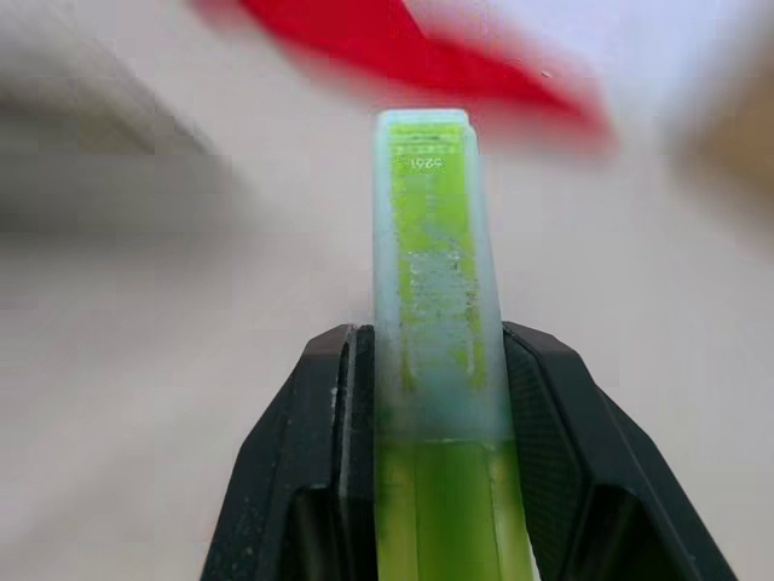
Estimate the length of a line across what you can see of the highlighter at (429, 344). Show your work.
Physical size ≈ 2.3 cm
Edge pixels: (374, 345), (503, 344)
Apparent size = √((503 − 374)² + (345 − 344)²) = 129 px
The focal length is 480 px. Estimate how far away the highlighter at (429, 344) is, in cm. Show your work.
Distance = focal length × physical size / apparent size = 480 × 2.3 / 129 = 8.6 cm
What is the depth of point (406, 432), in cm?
7.8
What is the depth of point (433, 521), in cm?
7.4
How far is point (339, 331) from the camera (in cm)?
9.1
